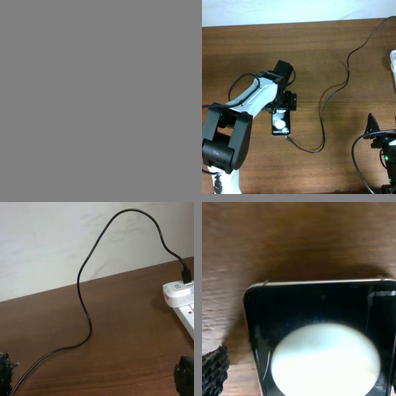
Query: Across and up/down, how far is the phone @ (323, 309) from where the TCP is pointing? In mm, please. Count left and up as positive.
Result: -6, +34
Query: distance from camera to the phone @ (323, 309)? In mm, please.
Result: 77
